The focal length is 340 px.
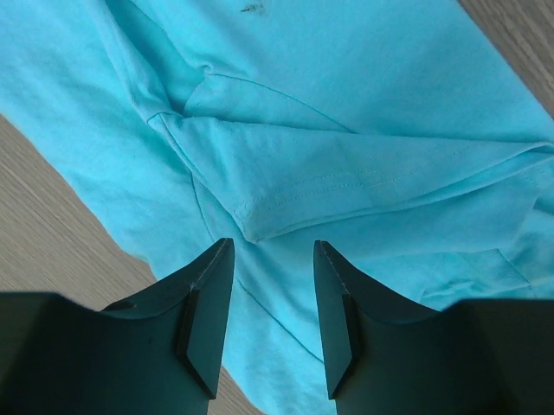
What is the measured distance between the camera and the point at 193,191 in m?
0.183

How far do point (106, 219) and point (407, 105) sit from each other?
0.568ft

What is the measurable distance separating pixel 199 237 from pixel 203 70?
0.287ft

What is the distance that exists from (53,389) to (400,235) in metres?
0.159

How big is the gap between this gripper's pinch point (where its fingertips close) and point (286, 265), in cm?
4.1

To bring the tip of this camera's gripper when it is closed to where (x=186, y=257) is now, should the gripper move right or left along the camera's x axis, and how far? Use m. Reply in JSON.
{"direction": "left", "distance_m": 0.049}

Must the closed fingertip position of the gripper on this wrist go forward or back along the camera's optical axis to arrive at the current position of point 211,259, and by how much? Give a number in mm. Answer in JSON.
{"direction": "back", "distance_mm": 34}

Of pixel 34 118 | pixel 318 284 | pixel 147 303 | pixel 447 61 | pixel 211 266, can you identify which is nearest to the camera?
pixel 147 303

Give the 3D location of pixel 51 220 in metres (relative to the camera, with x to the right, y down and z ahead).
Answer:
(-0.141, 0.009, 0.209)

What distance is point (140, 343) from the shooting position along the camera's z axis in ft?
0.172

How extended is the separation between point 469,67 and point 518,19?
0.092 feet

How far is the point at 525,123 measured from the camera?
163 millimetres

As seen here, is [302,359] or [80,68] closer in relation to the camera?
[80,68]

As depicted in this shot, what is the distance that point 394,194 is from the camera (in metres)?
0.166

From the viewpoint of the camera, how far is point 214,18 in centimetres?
16.2

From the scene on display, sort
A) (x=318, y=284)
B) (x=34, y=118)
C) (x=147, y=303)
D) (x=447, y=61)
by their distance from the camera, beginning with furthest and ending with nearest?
(x=34, y=118) > (x=447, y=61) > (x=318, y=284) > (x=147, y=303)

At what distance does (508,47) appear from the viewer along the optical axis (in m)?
0.158

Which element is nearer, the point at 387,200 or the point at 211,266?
the point at 211,266

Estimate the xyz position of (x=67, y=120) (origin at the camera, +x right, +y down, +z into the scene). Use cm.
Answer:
(-11.4, -4.7, 18.3)

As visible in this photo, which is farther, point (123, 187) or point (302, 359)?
point (302, 359)

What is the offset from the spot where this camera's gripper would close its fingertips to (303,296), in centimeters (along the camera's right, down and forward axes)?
(1.7, 3.4, 4.7)

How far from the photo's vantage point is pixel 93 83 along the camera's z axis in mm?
177

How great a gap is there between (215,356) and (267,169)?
9.3cm

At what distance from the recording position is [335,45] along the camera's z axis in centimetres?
16.2

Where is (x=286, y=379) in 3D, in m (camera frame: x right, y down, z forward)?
(0.006, 0.111, 0.215)

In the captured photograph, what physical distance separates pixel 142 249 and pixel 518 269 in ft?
0.665

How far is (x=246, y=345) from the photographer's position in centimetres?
20.5
